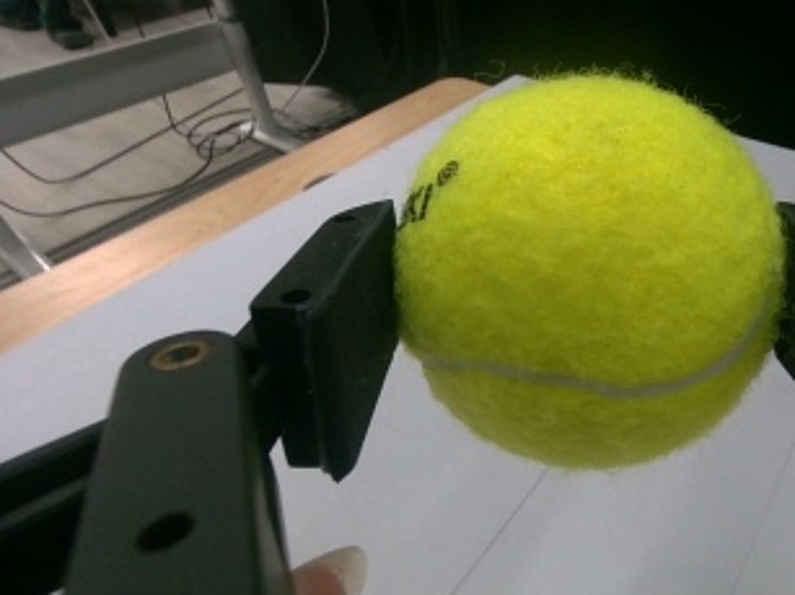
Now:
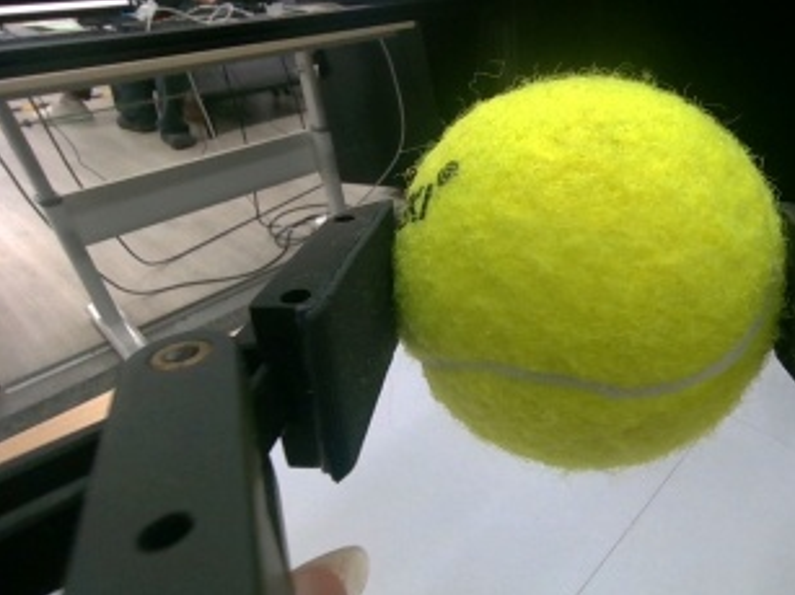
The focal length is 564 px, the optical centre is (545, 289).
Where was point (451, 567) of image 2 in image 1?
[346, 515]
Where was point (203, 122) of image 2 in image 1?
[92, 17]
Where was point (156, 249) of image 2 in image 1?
[57, 165]
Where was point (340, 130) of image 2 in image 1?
[256, 22]
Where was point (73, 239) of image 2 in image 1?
out of view
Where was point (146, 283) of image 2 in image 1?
[50, 204]
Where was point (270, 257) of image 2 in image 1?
[193, 170]
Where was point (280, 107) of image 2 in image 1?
out of view
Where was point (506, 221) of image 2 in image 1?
moved
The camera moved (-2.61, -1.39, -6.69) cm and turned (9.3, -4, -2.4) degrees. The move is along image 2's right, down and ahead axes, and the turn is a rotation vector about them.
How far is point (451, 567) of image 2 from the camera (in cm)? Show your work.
Same point in image 1: (346, 515)
Lens distortion: small
With the camera's turn undone = (346, 515) rotated by (-9.3, 4, 2.4) degrees = (363, 614)
Parallax in x = 363 − 451 = -88 px
Pixels from centre = 363 − 545 = -182 px
Depth = (focal length × move right − pixels from centre × move ahead) ÷ parallax = (564 × (-2.61) − (-182) × (-6.69)) ÷ (-88) = (-1472.04 − 1217.58) ÷ (-88) = -2689.62 ÷ (-88) = 30.6 cm
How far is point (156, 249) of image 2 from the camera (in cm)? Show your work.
Same point in image 1: (57, 165)
Lens distortion: small
With the camera's turn undone = (57, 165) rotated by (-9.3, 4, 2.4) degrees = (136, 245)
Parallax in x = 136 − 156 = -20 px
Pixels from centre = 136 − 545 = -409 px
Depth = (focal length × move right − pixels from centre × move ahead) ÷ parallax = (564 × (-2.61) − (-409) × (-6.69)) ÷ (-20) = (-1472.04 − 2736.21) ÷ (-20) = -4208.25 ÷ (-20) = 210.4 cm
